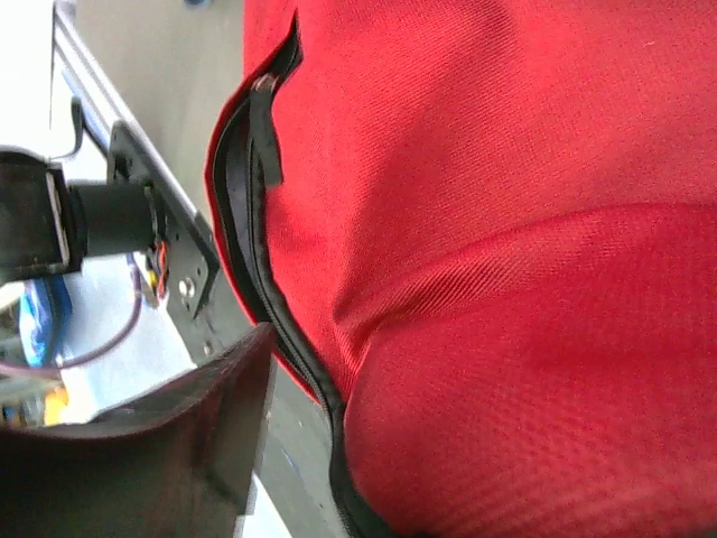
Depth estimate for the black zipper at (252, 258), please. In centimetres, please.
20.0 centimetres
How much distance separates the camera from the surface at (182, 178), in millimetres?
348 millimetres
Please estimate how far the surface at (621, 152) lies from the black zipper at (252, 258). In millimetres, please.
147 millimetres
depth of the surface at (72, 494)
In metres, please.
0.046 metres
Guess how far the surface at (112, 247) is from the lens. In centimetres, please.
34.4 centimetres
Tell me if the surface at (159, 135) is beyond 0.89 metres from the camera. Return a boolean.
false
